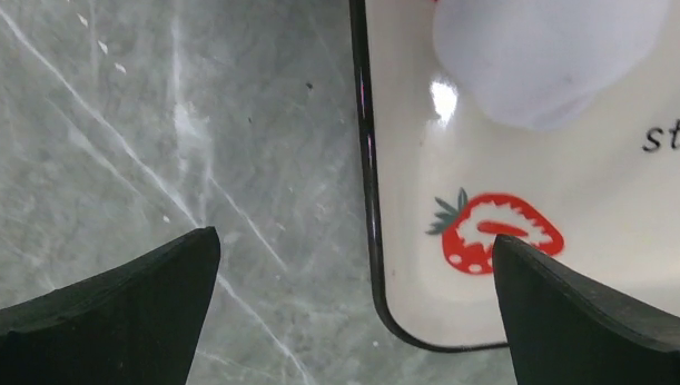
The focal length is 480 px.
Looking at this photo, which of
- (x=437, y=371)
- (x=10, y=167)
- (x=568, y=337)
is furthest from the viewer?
(x=437, y=371)

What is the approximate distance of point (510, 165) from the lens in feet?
0.660

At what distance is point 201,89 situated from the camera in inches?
7.37

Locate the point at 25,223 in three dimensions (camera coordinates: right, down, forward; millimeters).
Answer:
(-136, 13, 217)

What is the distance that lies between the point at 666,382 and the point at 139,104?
0.187 m

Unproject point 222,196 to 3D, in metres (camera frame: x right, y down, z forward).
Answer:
(-0.050, 0.002, 0.211)

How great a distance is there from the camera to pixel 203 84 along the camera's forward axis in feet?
0.611

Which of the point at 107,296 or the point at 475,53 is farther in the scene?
the point at 475,53

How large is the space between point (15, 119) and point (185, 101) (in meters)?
0.066

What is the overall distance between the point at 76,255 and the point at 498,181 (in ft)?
0.631

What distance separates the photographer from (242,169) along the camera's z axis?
205 millimetres

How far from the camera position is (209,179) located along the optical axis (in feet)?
0.679

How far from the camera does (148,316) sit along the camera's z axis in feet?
0.352

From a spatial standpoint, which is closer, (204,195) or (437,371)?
(204,195)

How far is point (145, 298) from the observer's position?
106mm

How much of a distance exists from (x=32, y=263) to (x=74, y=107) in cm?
8.4

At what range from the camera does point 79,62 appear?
0.182m

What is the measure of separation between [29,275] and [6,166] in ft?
0.188

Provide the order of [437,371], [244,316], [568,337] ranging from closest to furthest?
[568,337] → [244,316] → [437,371]

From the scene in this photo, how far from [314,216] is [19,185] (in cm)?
12.3

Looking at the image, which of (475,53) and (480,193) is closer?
(475,53)

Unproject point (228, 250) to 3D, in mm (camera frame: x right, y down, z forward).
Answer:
(-51, 27, 226)

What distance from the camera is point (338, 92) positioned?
0.187 meters
